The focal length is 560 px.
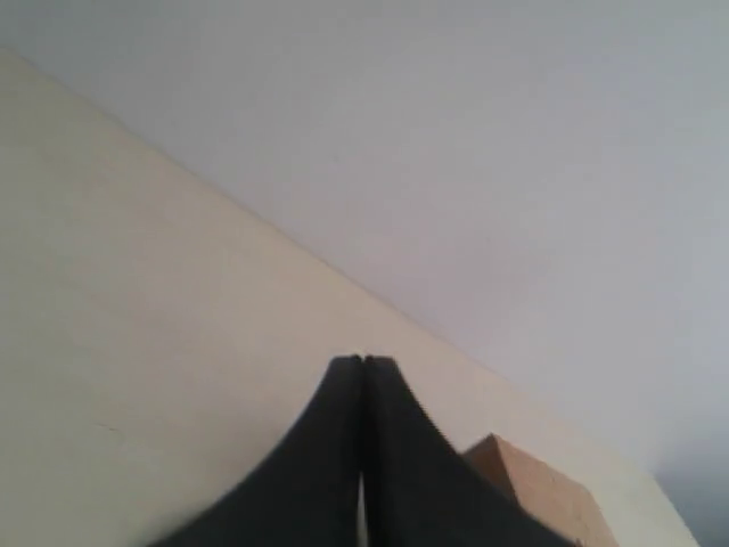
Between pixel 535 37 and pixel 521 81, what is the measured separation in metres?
0.05

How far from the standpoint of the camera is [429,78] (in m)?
0.63

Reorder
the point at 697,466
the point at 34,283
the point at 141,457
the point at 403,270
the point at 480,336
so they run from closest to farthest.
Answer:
the point at 141,457 < the point at 34,283 < the point at 403,270 < the point at 480,336 < the point at 697,466

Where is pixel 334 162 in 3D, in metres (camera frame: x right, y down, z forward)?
(-0.034, -0.104, 0.679)

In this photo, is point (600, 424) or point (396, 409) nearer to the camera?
point (396, 409)

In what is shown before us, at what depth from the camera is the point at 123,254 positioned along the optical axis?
47.7 cm

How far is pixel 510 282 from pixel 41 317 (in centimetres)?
59.0

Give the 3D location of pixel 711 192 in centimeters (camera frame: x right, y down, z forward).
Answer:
(44.5, -7.2, 72.3)

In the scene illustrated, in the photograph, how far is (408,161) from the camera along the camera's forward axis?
684 millimetres

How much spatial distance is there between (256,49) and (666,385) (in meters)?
0.80

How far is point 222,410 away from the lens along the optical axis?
417mm

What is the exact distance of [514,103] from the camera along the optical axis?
651 mm

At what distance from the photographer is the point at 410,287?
0.78 m

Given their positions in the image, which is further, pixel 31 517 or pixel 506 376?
pixel 506 376

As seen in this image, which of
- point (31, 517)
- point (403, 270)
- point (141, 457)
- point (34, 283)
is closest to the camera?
point (31, 517)

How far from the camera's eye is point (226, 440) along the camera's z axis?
39.8 cm

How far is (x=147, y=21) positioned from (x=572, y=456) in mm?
800

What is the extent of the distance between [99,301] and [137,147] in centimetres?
27.4

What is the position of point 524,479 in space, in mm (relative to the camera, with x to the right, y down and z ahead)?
(121, 173, 424)

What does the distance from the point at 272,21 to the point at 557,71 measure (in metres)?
0.32

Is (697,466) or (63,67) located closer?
(63,67)

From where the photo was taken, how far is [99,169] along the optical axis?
0.55m

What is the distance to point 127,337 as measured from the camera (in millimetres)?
407
